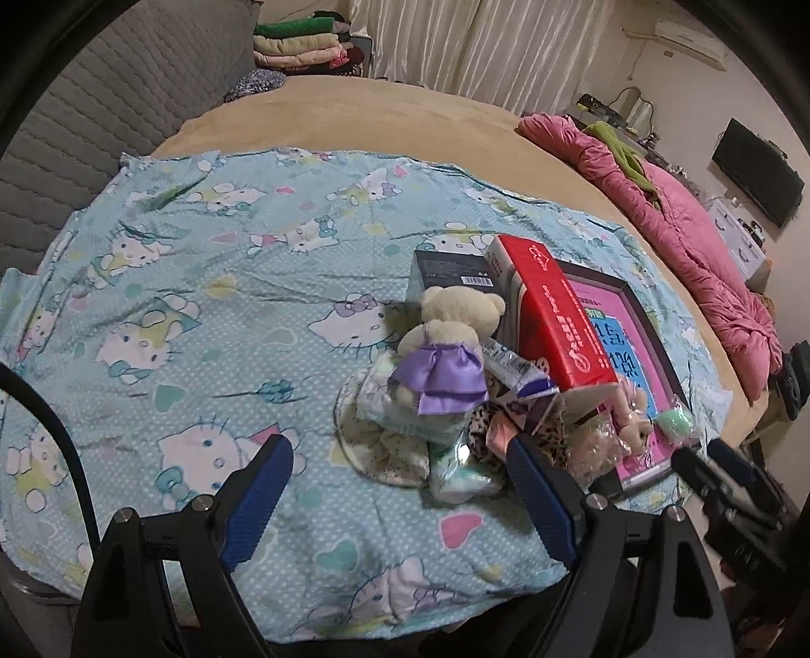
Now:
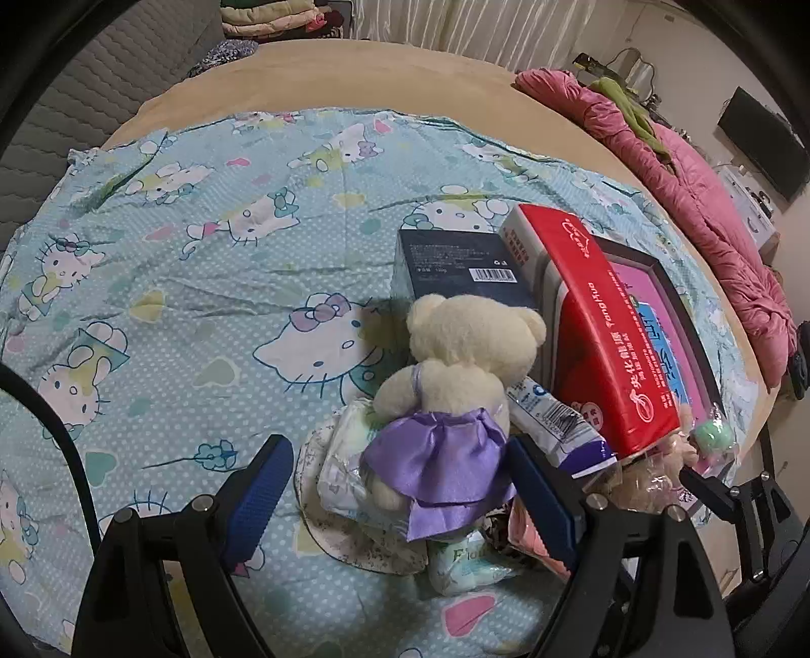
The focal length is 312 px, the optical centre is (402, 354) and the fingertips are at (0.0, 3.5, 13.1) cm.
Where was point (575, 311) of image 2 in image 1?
[530, 301]
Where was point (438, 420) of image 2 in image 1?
[437, 348]
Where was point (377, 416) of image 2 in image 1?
[399, 357]
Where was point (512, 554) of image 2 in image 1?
[490, 462]
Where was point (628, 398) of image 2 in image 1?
[567, 354]
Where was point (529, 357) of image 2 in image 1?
[493, 319]
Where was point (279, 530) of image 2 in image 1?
[319, 444]
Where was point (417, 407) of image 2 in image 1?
[425, 344]
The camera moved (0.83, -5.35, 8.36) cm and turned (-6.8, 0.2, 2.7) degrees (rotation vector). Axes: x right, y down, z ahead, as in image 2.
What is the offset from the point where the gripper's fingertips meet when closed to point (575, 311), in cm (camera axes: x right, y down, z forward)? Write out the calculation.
In image 1: (530, 301)
Lens distortion: significant, but it mostly cancels in the depth
Corrected for the turn = (530, 301) rotated by (6.8, -0.2, -2.7) degrees = (529, 256)
Parallax in y = 256 - 311 = -55 px
Pixels from centre = 256 - 354 = -98 px
Depth = (focal length · move down - pixels from centre · move ahead) / parallax = (312 · (-5.35) - (-98) · 8.36) / (-55) = (-1669.2 - (-819.28)) / (-55) = -849.92 / (-55) = 15.5 cm
Right of the camera ≈ 9.7 cm
Down from the camera ≈ -2.4 cm
Offset = (right, down, depth) - fingertips = (9.7, -2.4, 15.5) - (0.0, 3.5, 13.1) = (9.7, -5.9, 2.4) cm
Would the fingertips close on that exact spot? no
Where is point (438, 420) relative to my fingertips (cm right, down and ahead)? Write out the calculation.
In image 1: (437, 348)
Lens distortion: small
Corrected for the turn = (437, 348) rotated by (6.8, -0.2, -2.7) degrees = (435, 309)
Parallax in y = 309 - 420 = -111 px
Pixels from centre = 309 - 354 = -45 px
Depth = (focal length · move down - pixels from centre · move ahead) / parallax = (312 · (-5.35) - (-45) · 8.36) / (-111) = (-1669.2 - (-376.2)) / (-111) = -1293 / (-111) = 11.6 cm
Right of the camera = (x - centre x) · depth / focal length = (438 - 402) · 11.6 / 312 = 1.3 cm
Down from the camera = (y - centre y) · depth / focal length = (420 - 354) · 11.6 / 312 = 2.5 cm
Offset = (right, down, depth) - fingertips = (1.3, 2.5, 11.6) - (0.0, 3.5, 13.1) = (1.3, -1.0, -1.5) cm
Would the fingertips close on that exact spot? maybe
